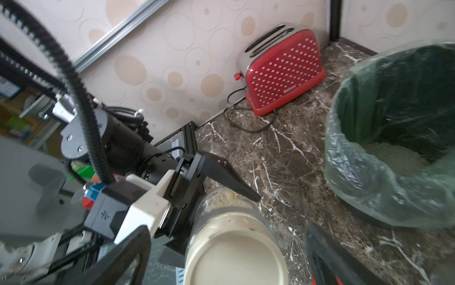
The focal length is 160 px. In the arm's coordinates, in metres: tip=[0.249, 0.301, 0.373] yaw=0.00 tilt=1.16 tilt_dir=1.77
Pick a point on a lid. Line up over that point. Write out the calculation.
Lid: pixel (236, 256)
Where the gripper would land: (243, 239)
Gap right in the picture ≈ -0.008 m
Gap up in the picture ≈ -0.010 m
Picture right, in the arm's axes = (cos(yaw), sin(yaw)) = (cos(0.00), sin(0.00)) = (1.000, 0.000)
Picture up, in the arm's axes = (-sin(yaw), cos(yaw)) = (0.000, 1.000)
Move = gap right × picture right + gap up × picture up = -0.008 × (1.000, 0.000) + (-0.010) × (0.000, 1.000) = (-0.008, -0.010) m
Goal = tip + move = (0.249, 0.301) + (-0.008, -0.010) = (0.241, 0.291) m
Length of the move = √((-0.008)² + (-0.010)²) = 0.013 m
Already lined up (within 0.02 m)? 0.013 < 0.02, so yes
